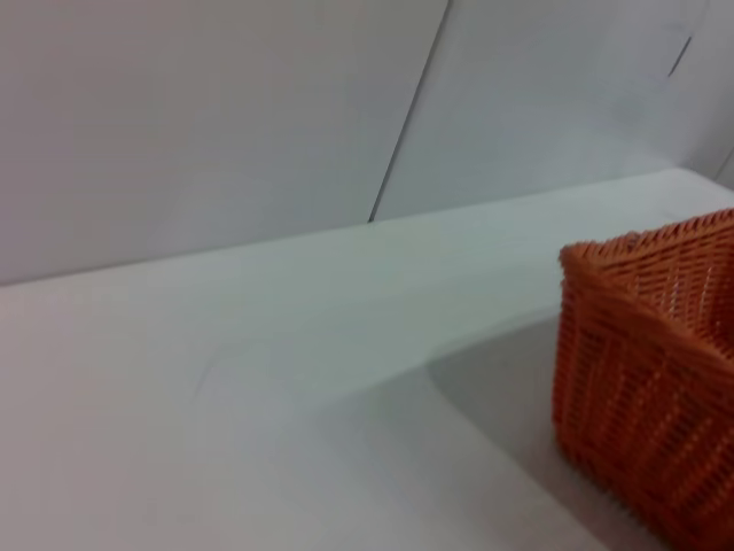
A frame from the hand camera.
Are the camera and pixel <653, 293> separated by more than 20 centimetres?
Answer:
yes
